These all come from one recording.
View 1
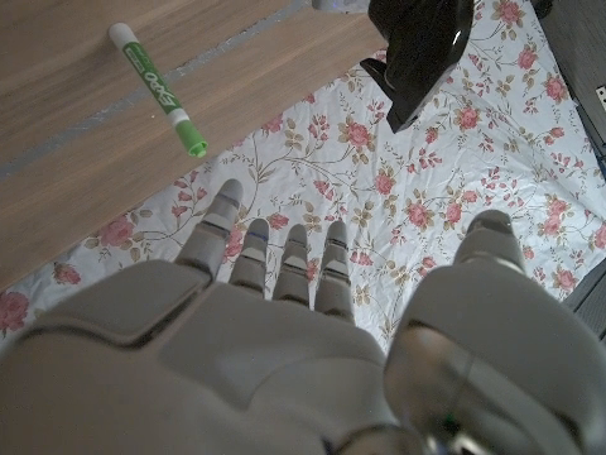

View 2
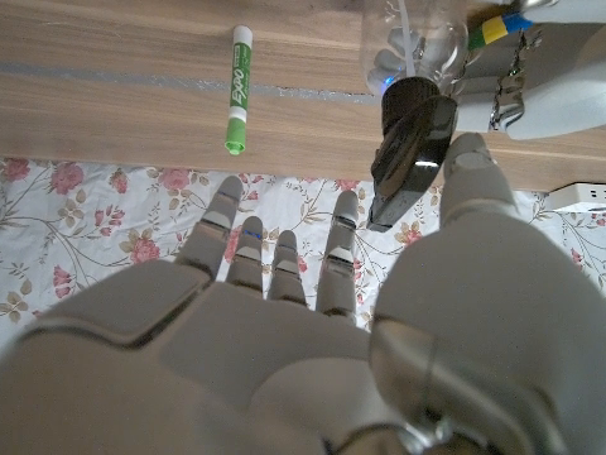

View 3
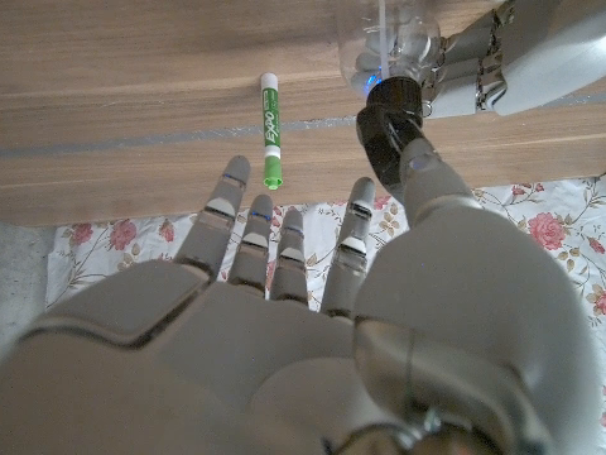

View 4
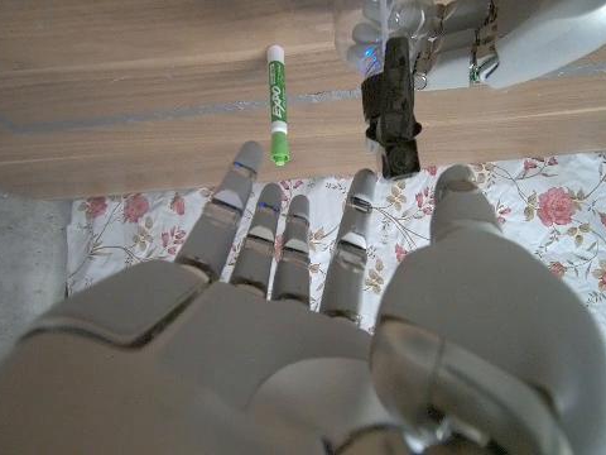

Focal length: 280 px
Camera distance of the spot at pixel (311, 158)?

around 552 mm

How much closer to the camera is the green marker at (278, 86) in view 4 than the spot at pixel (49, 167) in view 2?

306 mm

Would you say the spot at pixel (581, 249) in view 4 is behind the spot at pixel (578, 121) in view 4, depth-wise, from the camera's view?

yes

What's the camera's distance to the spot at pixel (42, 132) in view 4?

around 427 mm

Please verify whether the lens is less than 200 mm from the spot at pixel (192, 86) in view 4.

no

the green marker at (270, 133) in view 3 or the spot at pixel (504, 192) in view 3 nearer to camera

the green marker at (270, 133) in view 3

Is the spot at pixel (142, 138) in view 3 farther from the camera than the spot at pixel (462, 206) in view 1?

no

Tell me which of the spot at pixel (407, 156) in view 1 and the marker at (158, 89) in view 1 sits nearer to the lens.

the marker at (158, 89) in view 1

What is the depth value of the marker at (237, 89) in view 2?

around 271 mm

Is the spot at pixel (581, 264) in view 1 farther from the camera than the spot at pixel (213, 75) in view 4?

yes

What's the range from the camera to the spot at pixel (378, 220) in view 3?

around 629 mm

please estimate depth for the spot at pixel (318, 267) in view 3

around 611 mm

